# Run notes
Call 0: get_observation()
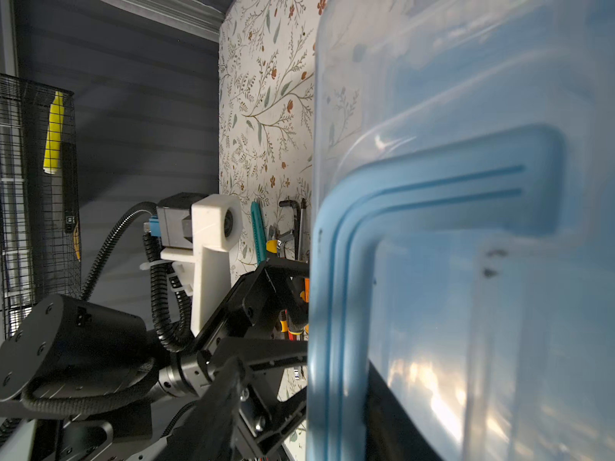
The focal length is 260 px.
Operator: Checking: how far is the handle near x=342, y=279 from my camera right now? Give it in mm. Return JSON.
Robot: {"result_mm": 71}
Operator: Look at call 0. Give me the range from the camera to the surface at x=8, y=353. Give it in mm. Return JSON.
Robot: {"result_mm": 159}
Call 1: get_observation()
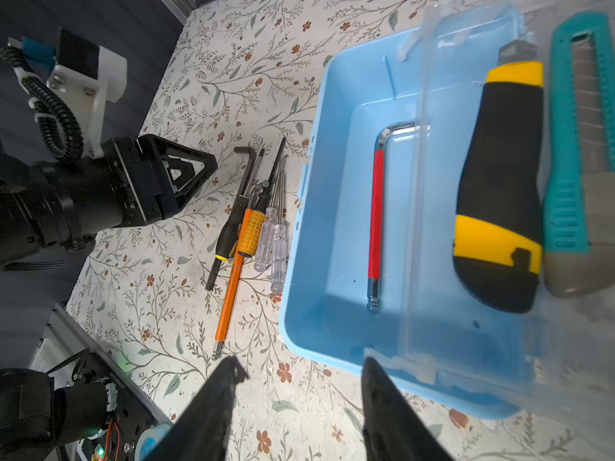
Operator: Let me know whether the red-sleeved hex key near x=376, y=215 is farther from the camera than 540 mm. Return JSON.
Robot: {"result": false}
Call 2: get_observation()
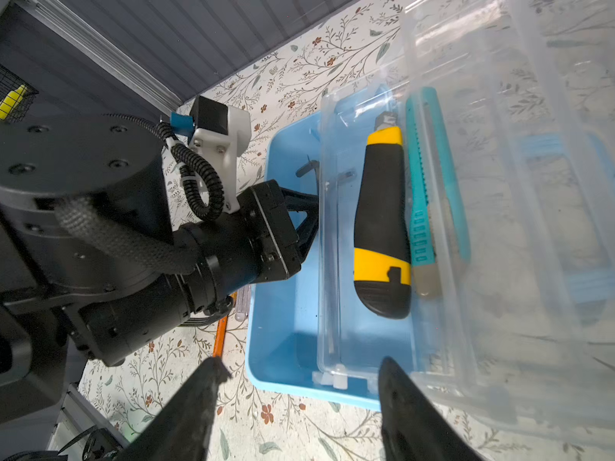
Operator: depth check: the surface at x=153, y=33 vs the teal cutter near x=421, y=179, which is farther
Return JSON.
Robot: {"result": "surface at x=153, y=33"}
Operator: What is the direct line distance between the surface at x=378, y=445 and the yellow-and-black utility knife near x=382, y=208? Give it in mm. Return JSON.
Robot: {"result_mm": 191}
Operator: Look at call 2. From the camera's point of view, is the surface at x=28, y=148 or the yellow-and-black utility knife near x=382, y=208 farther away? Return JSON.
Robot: {"result": "yellow-and-black utility knife near x=382, y=208"}
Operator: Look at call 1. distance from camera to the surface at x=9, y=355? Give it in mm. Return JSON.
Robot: {"result_mm": 497}
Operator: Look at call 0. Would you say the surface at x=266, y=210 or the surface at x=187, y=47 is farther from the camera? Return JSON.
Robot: {"result": "surface at x=187, y=47"}
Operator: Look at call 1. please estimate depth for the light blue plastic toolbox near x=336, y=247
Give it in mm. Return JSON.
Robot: {"result_mm": 277}
